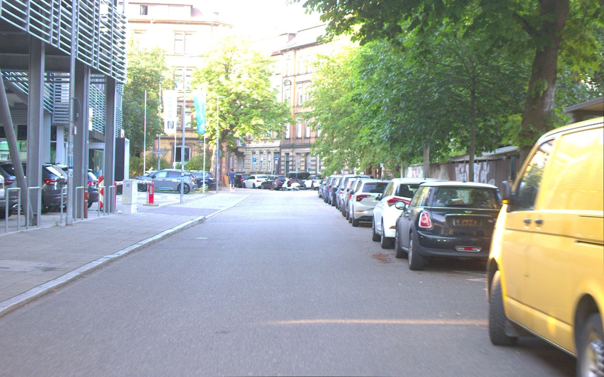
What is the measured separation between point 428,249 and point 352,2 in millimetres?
10943

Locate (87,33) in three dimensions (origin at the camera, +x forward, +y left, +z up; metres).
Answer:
(28.18, 5.56, 3.94)

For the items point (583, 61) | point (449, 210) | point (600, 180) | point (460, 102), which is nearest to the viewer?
point (600, 180)

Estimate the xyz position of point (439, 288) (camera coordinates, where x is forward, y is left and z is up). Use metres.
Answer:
(14.20, -1.84, -1.37)

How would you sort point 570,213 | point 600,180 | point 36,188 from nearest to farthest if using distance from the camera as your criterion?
1. point 600,180
2. point 570,213
3. point 36,188

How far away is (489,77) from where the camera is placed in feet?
105

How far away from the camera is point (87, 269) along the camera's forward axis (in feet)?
51.0

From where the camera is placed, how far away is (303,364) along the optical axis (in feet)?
27.5

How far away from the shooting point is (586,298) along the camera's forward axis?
690 centimetres

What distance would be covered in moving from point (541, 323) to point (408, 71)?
26480mm

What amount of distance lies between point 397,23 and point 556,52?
421 centimetres

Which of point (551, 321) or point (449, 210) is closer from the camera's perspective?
point (551, 321)

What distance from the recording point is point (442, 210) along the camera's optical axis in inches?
656

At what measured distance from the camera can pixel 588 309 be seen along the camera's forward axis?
22.8 ft

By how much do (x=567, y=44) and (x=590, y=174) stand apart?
18640 mm

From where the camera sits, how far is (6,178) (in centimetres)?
2616

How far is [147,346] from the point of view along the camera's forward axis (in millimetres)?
9165

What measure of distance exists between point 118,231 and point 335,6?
7.49m

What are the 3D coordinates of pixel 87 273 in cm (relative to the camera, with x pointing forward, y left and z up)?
(1507, 297, -123)

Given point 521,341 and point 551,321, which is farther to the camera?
point 521,341

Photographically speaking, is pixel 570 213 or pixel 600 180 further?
pixel 570 213

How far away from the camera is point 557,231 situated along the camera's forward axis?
769 cm

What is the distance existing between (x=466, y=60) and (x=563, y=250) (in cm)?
2475
